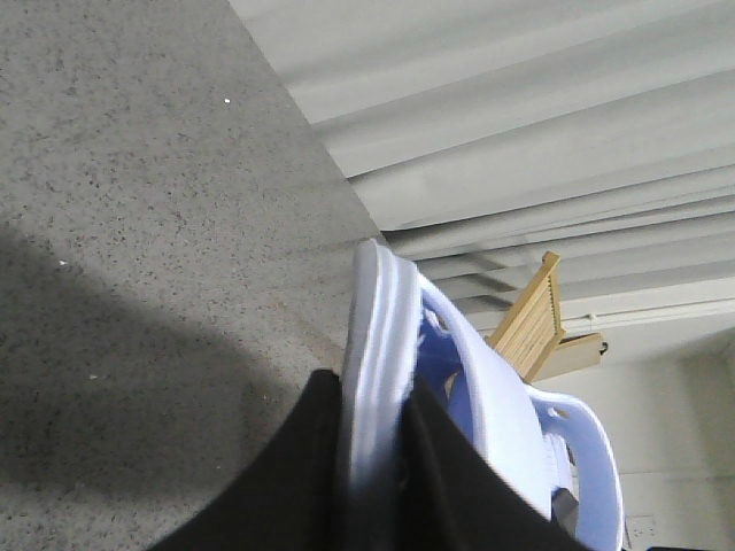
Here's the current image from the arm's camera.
- Tell me the distance from the camera to pixel 431,271. (in m) Digits only.
= 1.127
- Is the camera more than 1.4 m away from pixel 495,56?
= No
- The wooden slatted stand and pixel 419,185: which of them is farther from the lens?
= wooden slatted stand
